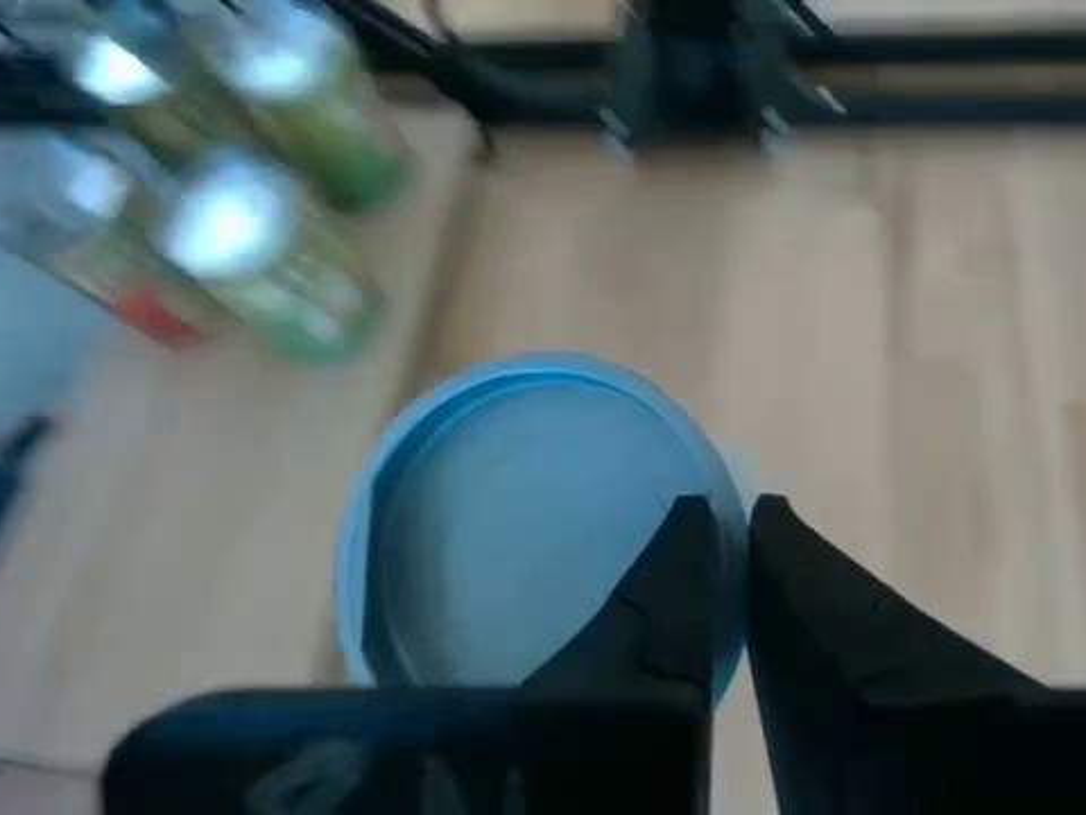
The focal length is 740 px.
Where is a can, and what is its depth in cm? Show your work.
Position in the image: (252, 238)
Opposite edges: (234, 309), (317, 205)
Apparent size = √((317 − 234)² + (309 − 205)²) = 133 px
Real size ≈ 6.3 cm
Distance from the camera = focal length × real size / apparent size = 740 × 6.3 / 133 = 35.1 cm
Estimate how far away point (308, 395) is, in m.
0.408
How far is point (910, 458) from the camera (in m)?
0.397
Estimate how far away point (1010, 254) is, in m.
0.436
